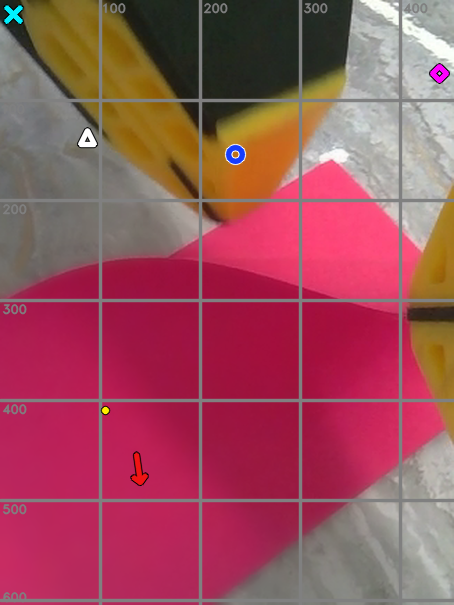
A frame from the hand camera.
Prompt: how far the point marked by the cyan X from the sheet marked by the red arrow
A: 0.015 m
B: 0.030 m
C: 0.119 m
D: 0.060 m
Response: C

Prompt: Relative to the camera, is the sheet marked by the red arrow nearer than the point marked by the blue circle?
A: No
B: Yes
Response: A

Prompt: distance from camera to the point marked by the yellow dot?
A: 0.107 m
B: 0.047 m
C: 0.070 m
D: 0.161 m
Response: D

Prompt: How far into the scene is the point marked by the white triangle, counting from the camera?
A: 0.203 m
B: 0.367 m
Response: A

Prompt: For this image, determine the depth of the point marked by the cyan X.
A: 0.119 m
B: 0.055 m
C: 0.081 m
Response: A

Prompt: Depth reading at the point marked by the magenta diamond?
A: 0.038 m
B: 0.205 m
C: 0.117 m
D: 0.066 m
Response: B

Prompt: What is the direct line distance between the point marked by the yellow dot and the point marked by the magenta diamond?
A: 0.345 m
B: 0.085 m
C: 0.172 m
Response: C

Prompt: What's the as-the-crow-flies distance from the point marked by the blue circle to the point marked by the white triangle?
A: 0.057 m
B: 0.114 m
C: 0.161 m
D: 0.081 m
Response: B

